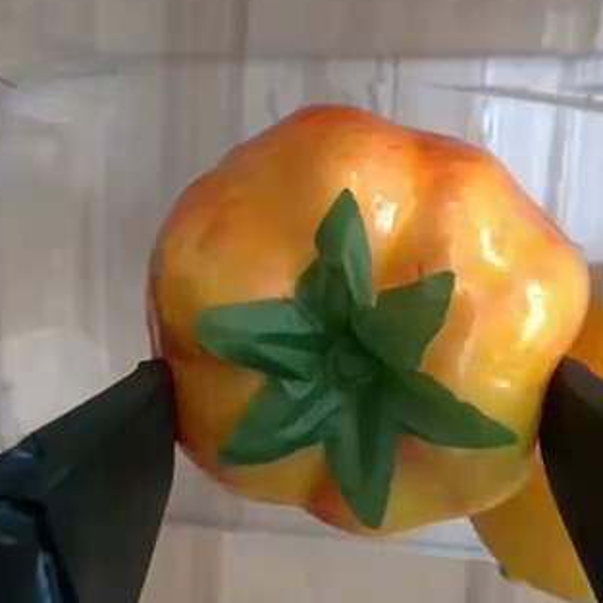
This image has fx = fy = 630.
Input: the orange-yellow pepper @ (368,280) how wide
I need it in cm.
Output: Looks like 6.4 centimeters.
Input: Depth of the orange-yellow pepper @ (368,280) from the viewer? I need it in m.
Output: Maybe 0.090 meters.
